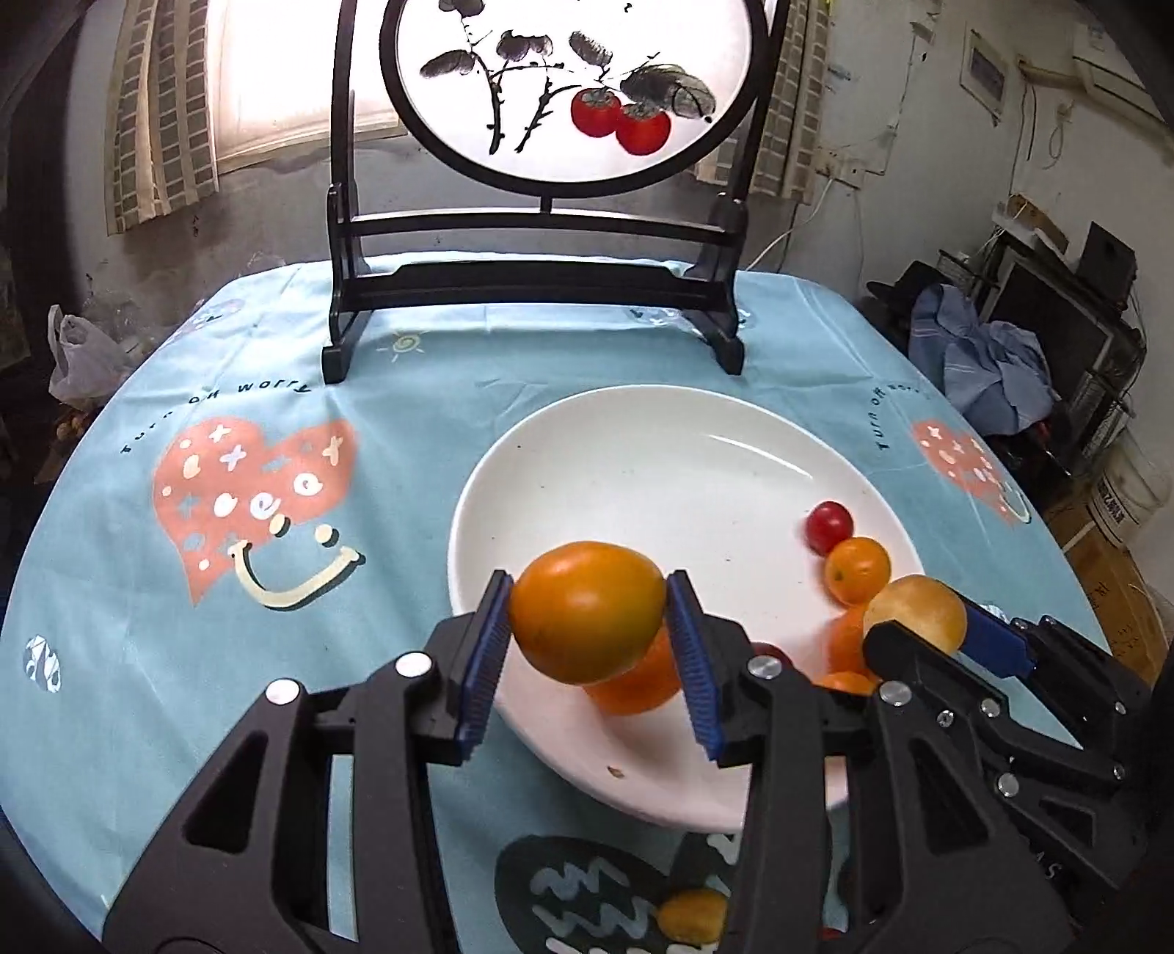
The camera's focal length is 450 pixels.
How far is the larger orange fruit at [646, 676] to the round persimmon painting at [573, 81], in centimeters? Leave out the unit.
38.6
Give your best guess for how wide the orange-yellow tomato at [585, 610] is. Give it in centimeters. Leave out the unit.
3.8
What distance separates the light blue tablecloth at [221, 624] from the orange-yellow tomato at [585, 610], in centimeters? Leave out the unit.
19.6
